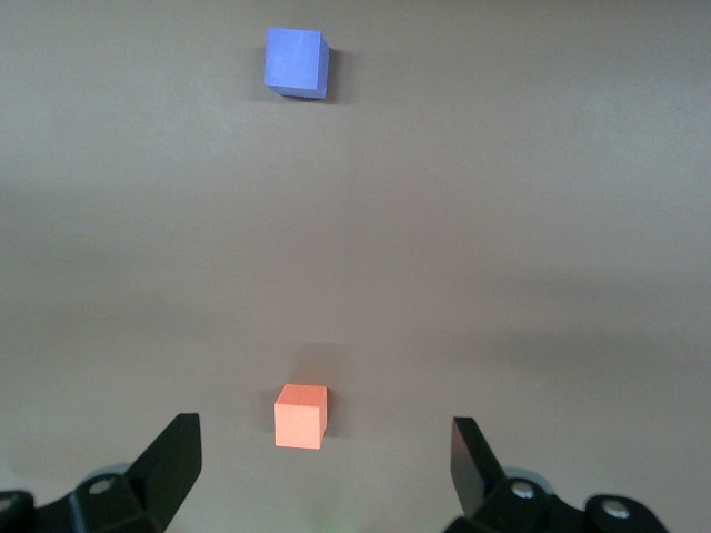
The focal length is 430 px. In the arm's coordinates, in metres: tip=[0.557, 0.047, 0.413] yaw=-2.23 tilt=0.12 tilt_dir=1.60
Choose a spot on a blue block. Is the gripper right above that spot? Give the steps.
Blue block: at (297, 52)
Spot straight below the gripper: (375, 253)
Gap right in the picture ≈ -0.083 m
Gap up in the picture ≈ 0.234 m
Picture right, in the arm's axes = (cos(yaw), sin(yaw)) = (cos(-2.23), sin(-2.23)) = (-0.612, -0.790)
Picture up, in the arm's axes = (-sin(yaw), cos(yaw)) = (0.790, -0.612)
Move = gap right × picture right + gap up × picture up = -0.083 × (-0.612, -0.790) + 0.234 × (0.790, -0.612) = (0.236, -0.078) m
New position = tip + move = (0.557, 0.047) + (0.236, -0.078) = (0.793, -0.031) m
Distance to move = √(0.236² + (-0.078)²) = 0.249 m
Lined up (within 0.02 m)? 0.249 ≥ 0.02, so no
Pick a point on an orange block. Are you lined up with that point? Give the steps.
Orange block: at (300, 408)
Spot straight below the gripper: (375, 253)
Gap right in the picture ≈ -0.098 m
Gap up in the picture ≈ -0.199 m
Picture right, in the arm's axes = (cos(yaw), sin(yaw)) = (cos(-2.23), sin(-2.23)) = (-0.612, -0.790)
Picture up, in the arm's axes = (-sin(yaw), cos(yaw)) = (0.790, -0.612)
Move = gap right × picture right + gap up × picture up = -0.098 × (-0.612, -0.790) + (-0.199) × (0.790, -0.612) = (-0.097, 0.199) m
New position = tip + move = (0.557, 0.047) + (-0.097, 0.199) = (0.460, 0.246) m
Distance to move = √((-0.097)² + 0.199²) = 0.221 m
Lined up (within 0.02 m)? 0.221 ≥ 0.02, so no
